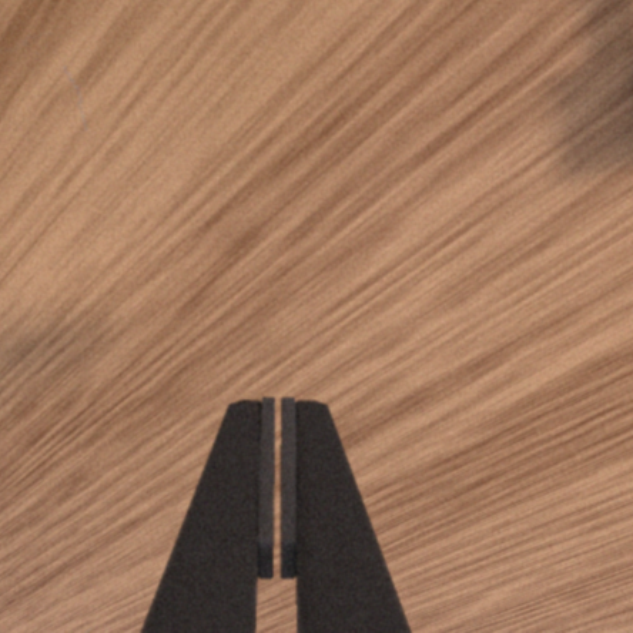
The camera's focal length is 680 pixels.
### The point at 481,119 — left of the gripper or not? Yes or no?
No

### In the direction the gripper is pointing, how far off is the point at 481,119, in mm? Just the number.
44

